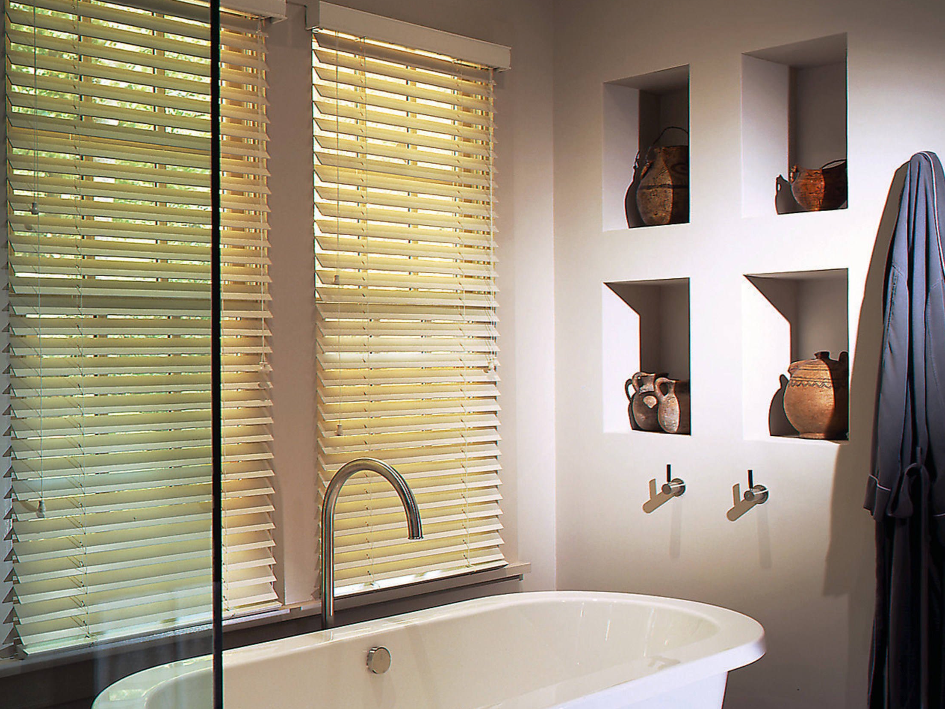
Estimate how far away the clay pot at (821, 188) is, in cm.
359.8
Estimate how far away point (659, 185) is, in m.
3.967
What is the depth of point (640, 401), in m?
4.059
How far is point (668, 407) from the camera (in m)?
3.965
